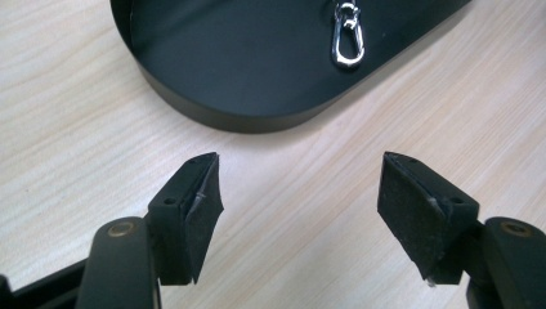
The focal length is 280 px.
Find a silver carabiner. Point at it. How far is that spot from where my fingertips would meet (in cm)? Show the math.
Where the fingertips would meet: at (296, 173), depth ≈ 11.4 cm
Silver carabiner: at (349, 25), depth ≈ 19.8 cm
Forward = object depth − fingertip depth = 19.8 − 11.4 = 8.4 cm
Right of the fingertips ≈ 4.5 cm
Down from the fingertips ≈ -10.0 cm
Total distance = √(forward² + right² + down²) = √(8.4² + 4.5² + (-10.0)²) = 13.8 cm
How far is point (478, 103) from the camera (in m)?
0.21
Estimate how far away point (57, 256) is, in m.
0.14
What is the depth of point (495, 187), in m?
0.19
